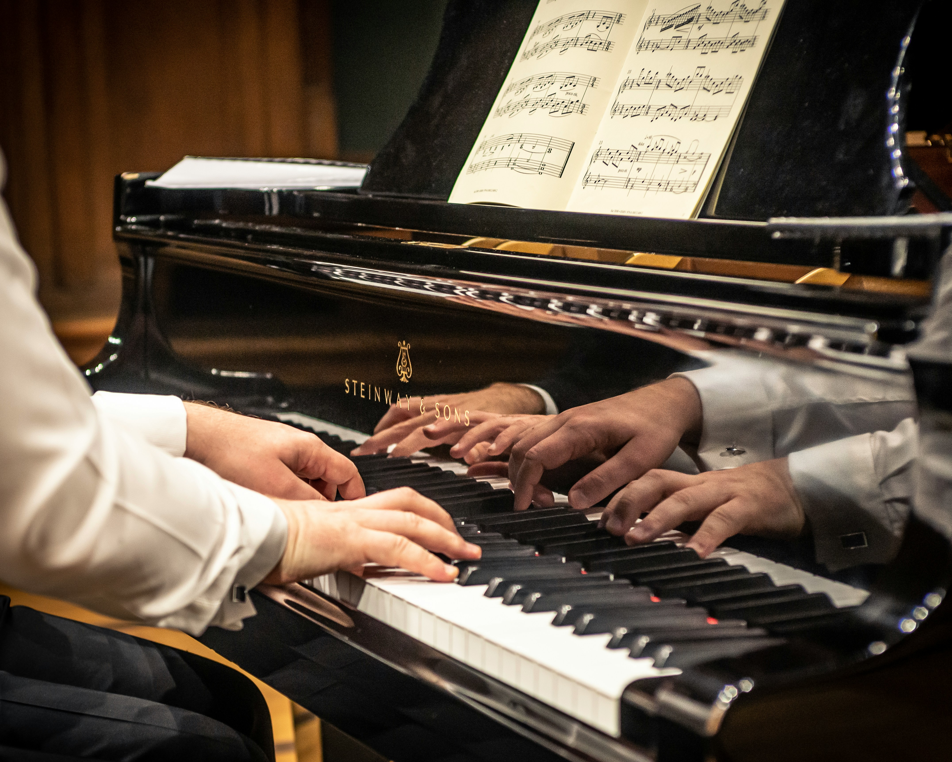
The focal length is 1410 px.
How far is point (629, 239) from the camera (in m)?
1.351
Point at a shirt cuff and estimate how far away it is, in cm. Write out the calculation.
Location: (255, 563)
Endpoints: (232, 628), (270, 500)
Size in the image = √((270 − 232)² + (628 − 500)²) = 134 px
Actual size ≈ 10.5 cm
Distance from the camera = focal length × actual size / size in the image = 1410 × 10.5 / 134 = 110.5 cm
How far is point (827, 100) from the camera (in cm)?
133.6
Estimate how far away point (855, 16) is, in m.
1.355
